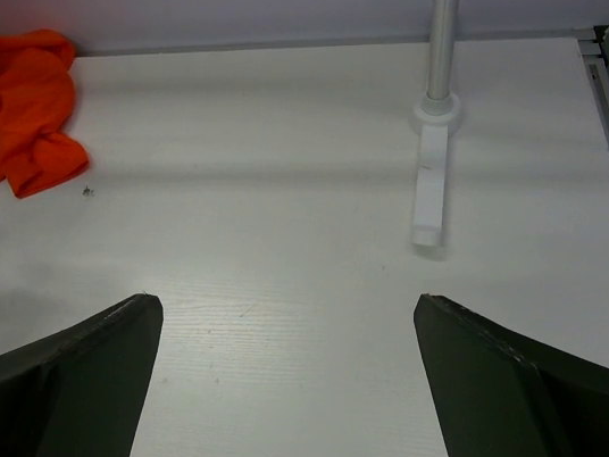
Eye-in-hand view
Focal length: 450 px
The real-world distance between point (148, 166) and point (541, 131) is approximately forty-eight centimetres.
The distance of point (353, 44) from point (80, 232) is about forty-five centimetres.
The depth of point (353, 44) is sixty-six centimetres.
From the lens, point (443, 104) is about fifty-two centimetres away.
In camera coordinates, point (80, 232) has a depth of fifty-three centimetres.
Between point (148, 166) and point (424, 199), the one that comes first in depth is point (424, 199).
